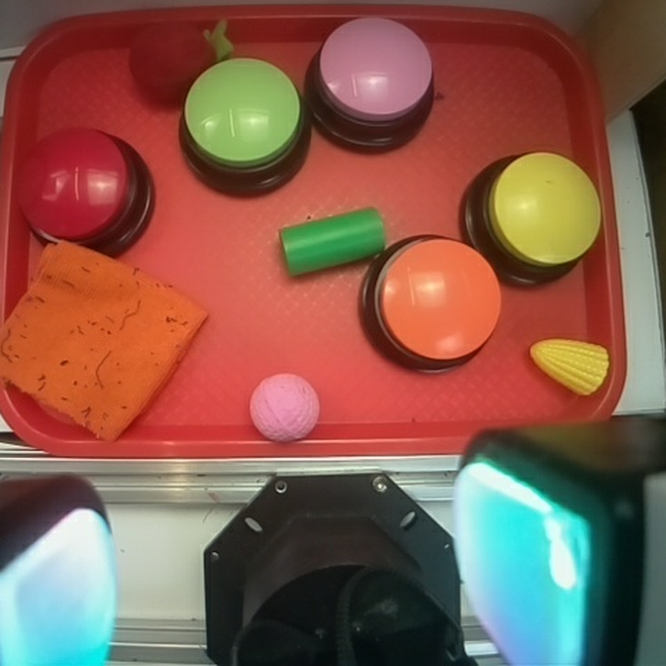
<question>Of the red tray near (462,139) and the small pink dimpled ball near (285,405), which one is farther from the camera?</question>
<answer>red tray</answer>
<question>How wide do my fingers need to spread to hold the small pink dimpled ball near (285,405), in cm? Just the number.</question>
<answer>4</answer>
<question>What's the z-distance of the pink button near (373,70) from the camera, in cm? Just the number.</question>
<answer>27</answer>
<question>Tell me how far it is between the small pink dimpled ball near (285,405) and the pink button near (373,70). Give it in cm. Just the number.</question>
<answer>21</answer>
